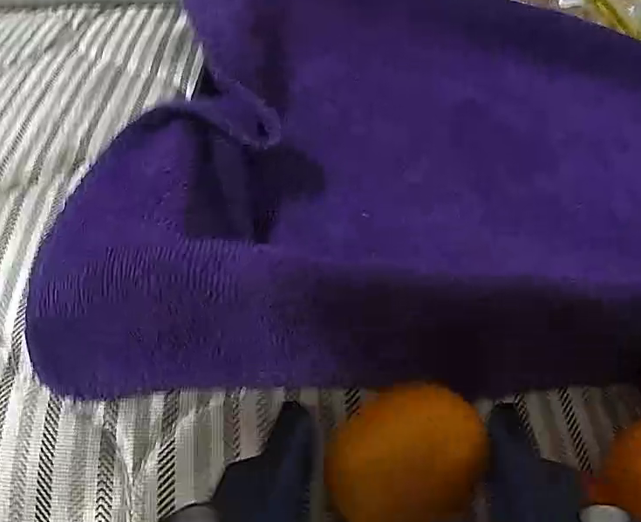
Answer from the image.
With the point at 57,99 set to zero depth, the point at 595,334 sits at -7.7 centimetres.
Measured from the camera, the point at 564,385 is 14.2 centimetres away.
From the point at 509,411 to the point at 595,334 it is 4.0 centimetres.
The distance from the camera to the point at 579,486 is 8.0 centimetres.
